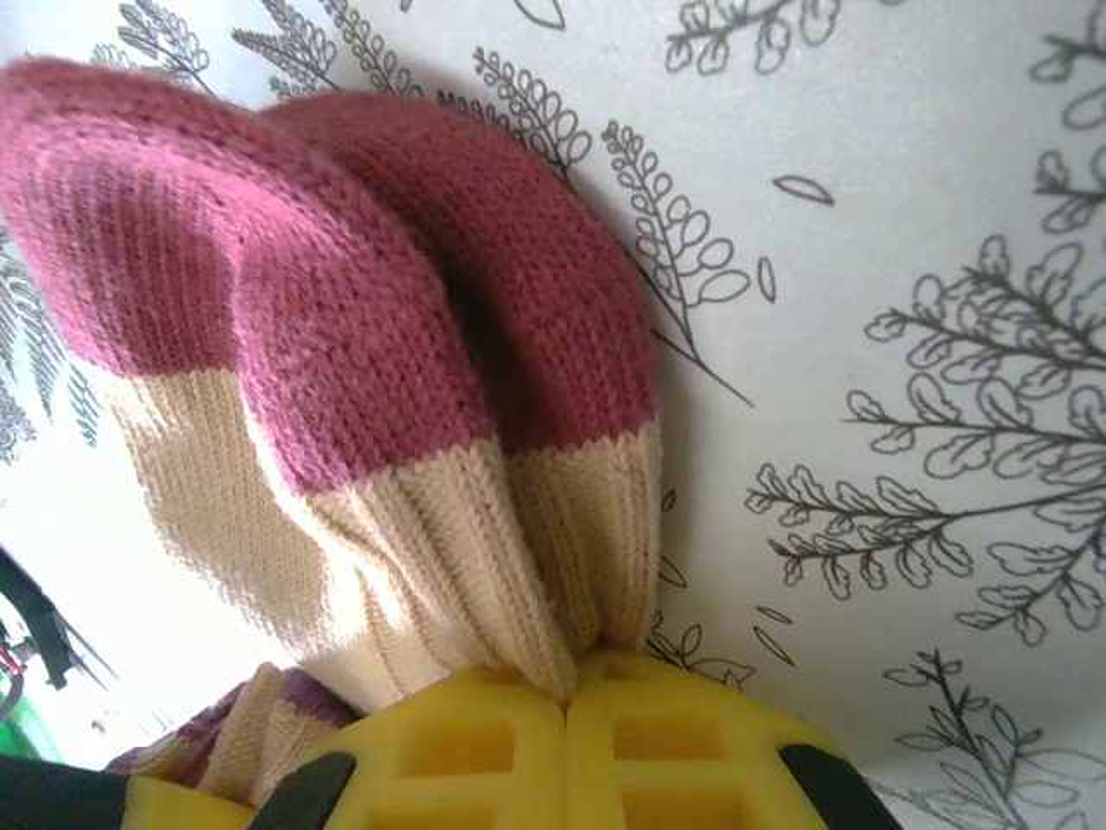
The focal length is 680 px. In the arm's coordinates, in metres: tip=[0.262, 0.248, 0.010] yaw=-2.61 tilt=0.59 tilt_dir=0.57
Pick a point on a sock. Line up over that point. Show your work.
Sock: pixel (546, 301)
Spot straight below the gripper: (578, 656)
Offset right in the picture ~ 0.003 m
Offset up in the picture ~ 0.054 m
Picture right, in the arm's axes = (cos(yaw), sin(yaw)) = (cos(-2.61), sin(-2.61)) = (-0.862, -0.507)
Picture up, in the arm's axes = (-sin(yaw), cos(yaw)) = (0.507, -0.862)
Move = offset right * picture right + offset up * picture up = 0.003 * (-0.862, -0.507) + 0.054 * (0.507, -0.862) = (0.025, -0.048) m
Goal = tip + move = (0.262, 0.248) + (0.025, -0.048) = (0.287, 0.200) m
Distance to move = sqrt(0.025**2 + (-0.048)**2) = 0.054 m
Lined up before moving (within 0.02 m)? 0.054 >= 0.02, so no
